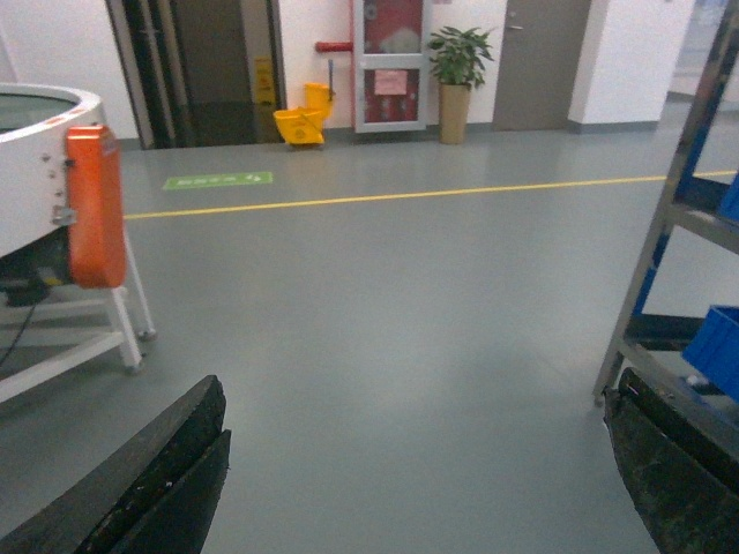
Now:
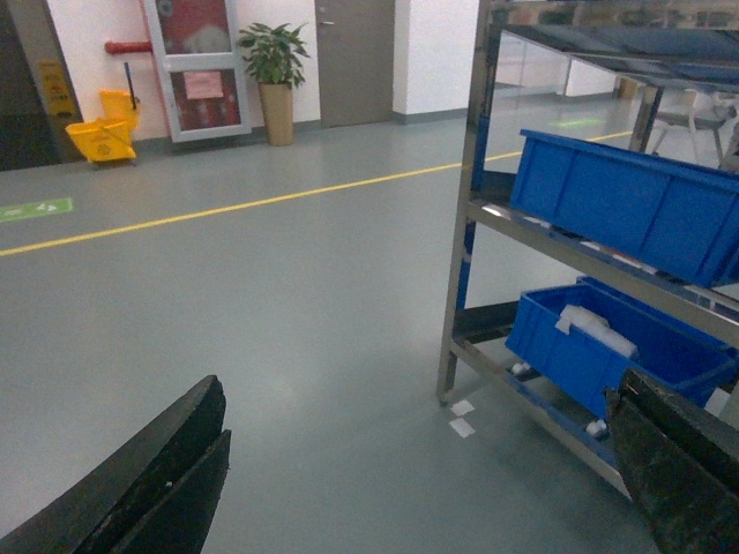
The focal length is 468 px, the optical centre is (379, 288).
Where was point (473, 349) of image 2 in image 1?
[645, 353]
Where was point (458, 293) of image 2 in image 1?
[639, 297]
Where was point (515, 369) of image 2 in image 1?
[690, 381]
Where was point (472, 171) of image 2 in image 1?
[681, 176]
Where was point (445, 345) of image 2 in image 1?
[612, 345]
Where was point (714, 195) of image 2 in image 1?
out of view
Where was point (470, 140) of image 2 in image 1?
[685, 146]
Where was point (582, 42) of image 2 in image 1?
out of view
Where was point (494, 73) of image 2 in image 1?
[728, 79]
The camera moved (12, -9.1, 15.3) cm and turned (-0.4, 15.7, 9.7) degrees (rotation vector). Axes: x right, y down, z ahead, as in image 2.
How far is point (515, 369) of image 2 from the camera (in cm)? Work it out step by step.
Same point in image 1: (690, 381)
Lens distortion: small
With the camera's turn undone = (690, 381) rotated by (0.4, -15.7, -9.7) degrees = (539, 329)
Disparity in y = 329 - 369 = -40 px
Pixels from centre = 329 - 288 = 41 px
Depth = (focal length * move down - pixels from centre * move ahead) / disparity = (468 * (-9.1) - 41 * 15.3) / (-40) = (-4258.8 - 627.3) / (-40) = -4886.1 / (-40) = 122.2 cm
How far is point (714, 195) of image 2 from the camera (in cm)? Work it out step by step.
Same point in image 1: out of view, so can't triangulate
Depth by eye ~ 73.7 cm
